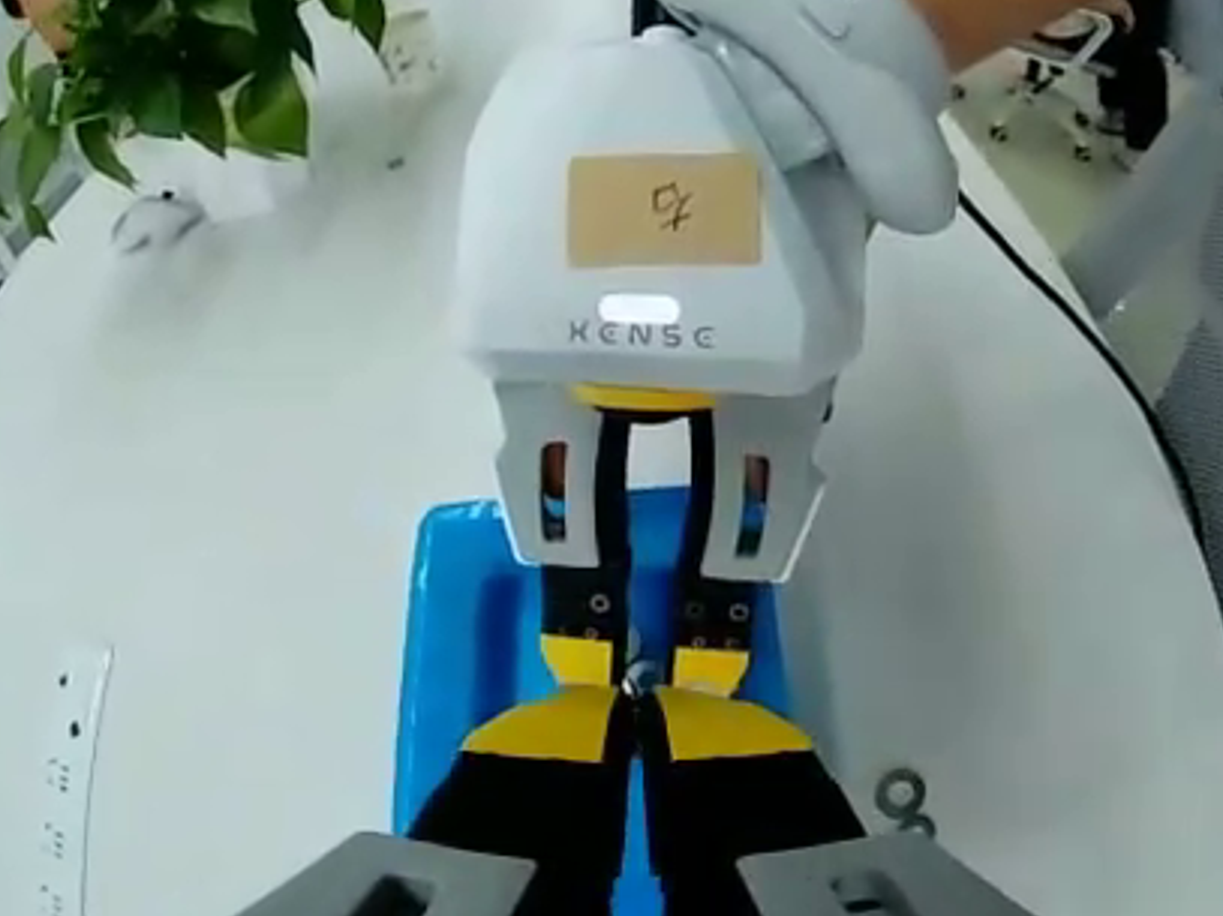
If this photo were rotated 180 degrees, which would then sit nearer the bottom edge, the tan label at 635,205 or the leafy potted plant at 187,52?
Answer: the leafy potted plant
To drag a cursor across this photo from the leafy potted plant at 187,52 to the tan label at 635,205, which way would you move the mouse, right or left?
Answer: right
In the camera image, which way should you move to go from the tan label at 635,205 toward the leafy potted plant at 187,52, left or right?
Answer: left
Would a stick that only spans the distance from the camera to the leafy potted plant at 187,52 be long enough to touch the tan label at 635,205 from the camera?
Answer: yes
